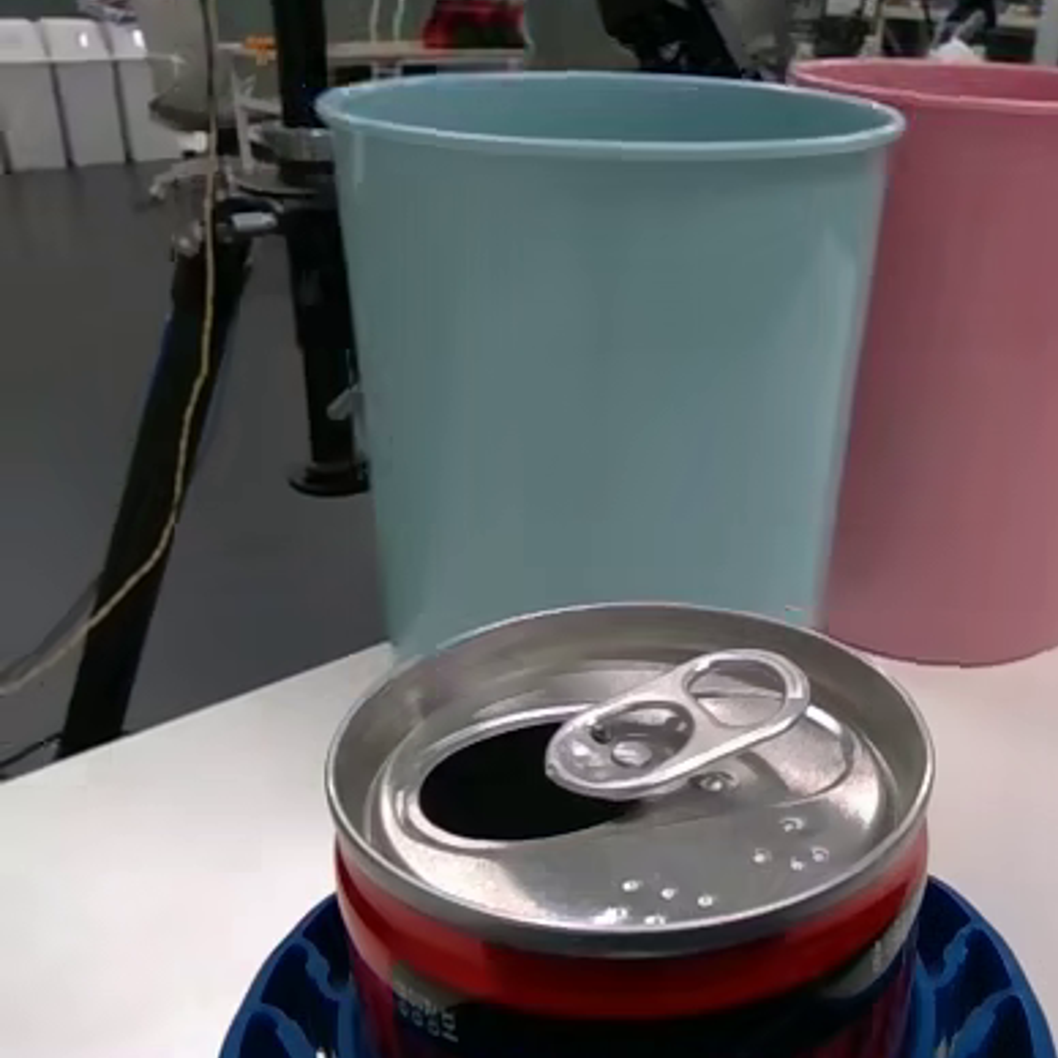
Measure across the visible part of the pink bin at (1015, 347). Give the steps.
True size ≈ 26.4 cm
Edges: (962, 664), (1012, 66)
Apparent size = √((1012 - 962)² + (664 - 66)²) = 600 px
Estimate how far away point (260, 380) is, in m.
3.318
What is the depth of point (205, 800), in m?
0.363
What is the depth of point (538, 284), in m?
0.248
